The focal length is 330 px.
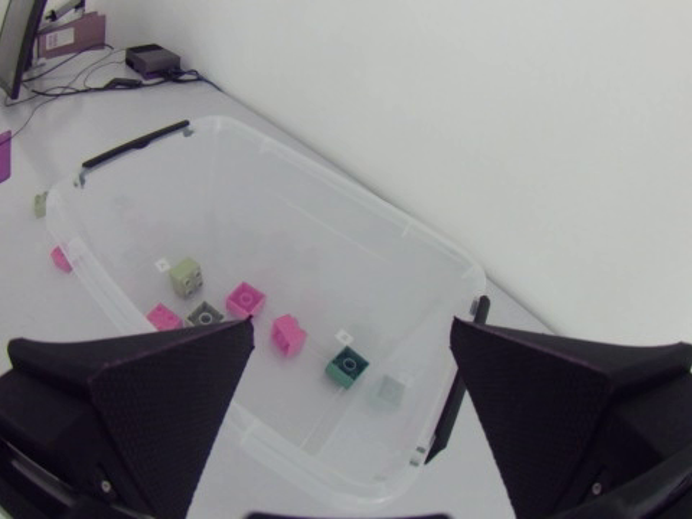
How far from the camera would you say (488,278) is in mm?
513

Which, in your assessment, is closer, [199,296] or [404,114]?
[199,296]

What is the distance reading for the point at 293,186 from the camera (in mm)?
269

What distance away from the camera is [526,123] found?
0.375m

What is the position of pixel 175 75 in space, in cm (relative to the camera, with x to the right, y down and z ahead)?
(-48.2, -50.3, 71.8)

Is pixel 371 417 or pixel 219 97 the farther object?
pixel 219 97

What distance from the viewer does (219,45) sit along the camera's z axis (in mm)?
660

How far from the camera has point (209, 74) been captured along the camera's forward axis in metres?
0.732

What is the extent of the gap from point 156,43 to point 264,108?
0.672 meters

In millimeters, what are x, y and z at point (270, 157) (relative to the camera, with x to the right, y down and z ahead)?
(-66, -87, 268)

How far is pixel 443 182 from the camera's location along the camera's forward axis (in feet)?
1.642

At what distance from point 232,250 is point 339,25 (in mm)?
432

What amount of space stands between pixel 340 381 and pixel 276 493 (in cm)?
13.1

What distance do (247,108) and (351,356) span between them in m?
0.631

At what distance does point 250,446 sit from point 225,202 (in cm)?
25.3

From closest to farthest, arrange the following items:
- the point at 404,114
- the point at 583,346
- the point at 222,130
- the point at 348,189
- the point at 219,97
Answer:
the point at 583,346
the point at 348,189
the point at 222,130
the point at 404,114
the point at 219,97

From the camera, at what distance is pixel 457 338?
98 millimetres

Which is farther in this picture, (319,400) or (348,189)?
(319,400)

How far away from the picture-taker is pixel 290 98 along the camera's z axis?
2.000ft

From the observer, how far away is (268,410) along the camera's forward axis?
0.282 m

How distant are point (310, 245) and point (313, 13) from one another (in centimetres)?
48.5

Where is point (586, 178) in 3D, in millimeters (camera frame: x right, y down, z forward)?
(330, -108, 353)

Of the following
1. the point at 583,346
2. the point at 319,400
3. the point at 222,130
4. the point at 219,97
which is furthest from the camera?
the point at 219,97
